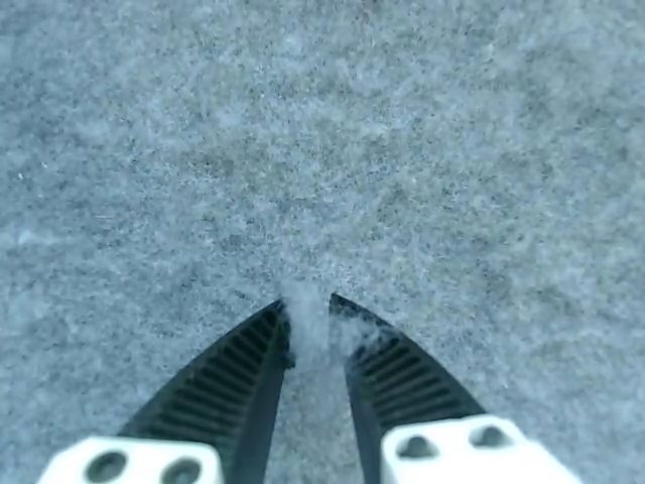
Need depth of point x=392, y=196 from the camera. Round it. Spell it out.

Fourteen centimetres.

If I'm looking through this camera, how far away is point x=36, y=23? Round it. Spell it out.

Fifteen centimetres.

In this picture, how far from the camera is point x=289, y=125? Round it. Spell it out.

Fourteen centimetres.

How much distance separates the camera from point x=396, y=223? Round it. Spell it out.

Fourteen centimetres.

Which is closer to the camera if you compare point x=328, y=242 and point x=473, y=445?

Point x=473, y=445.

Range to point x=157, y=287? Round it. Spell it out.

Fourteen centimetres.

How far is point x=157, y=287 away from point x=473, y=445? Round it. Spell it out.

Ten centimetres.

